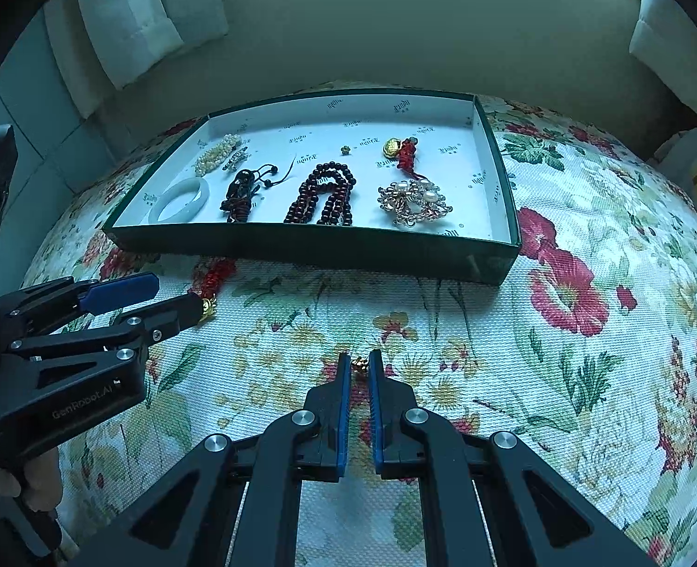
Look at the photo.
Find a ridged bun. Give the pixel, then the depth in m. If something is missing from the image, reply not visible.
not visible
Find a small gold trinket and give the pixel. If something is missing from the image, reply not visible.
(359, 363)
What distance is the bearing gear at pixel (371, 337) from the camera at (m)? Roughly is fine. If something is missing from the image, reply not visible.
not visible
